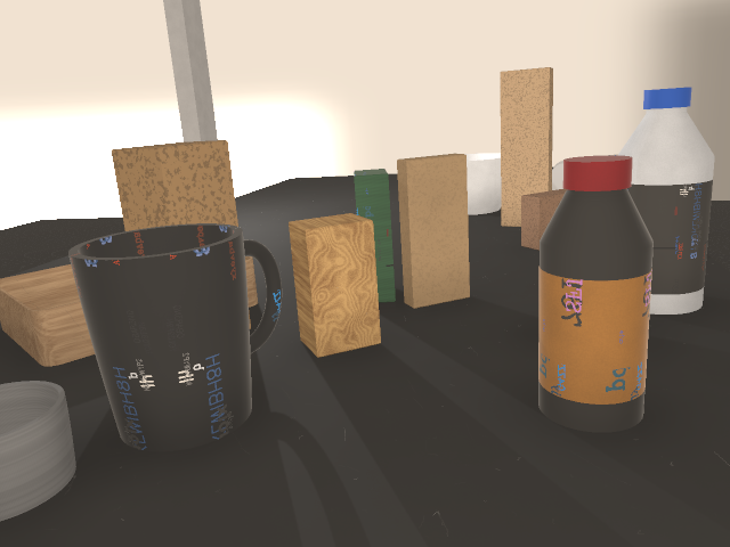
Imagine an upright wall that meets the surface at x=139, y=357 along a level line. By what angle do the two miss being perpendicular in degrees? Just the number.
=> 86
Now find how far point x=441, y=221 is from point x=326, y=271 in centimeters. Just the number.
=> 13
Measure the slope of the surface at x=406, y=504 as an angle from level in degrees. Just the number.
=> 0
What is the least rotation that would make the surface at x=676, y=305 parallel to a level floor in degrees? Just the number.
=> 90
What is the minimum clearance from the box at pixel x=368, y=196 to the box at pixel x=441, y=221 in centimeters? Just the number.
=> 1
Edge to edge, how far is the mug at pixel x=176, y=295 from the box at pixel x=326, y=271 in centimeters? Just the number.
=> 2
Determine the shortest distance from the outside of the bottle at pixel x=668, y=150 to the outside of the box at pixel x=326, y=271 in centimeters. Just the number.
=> 19
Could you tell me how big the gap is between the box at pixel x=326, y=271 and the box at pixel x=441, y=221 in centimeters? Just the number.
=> 6
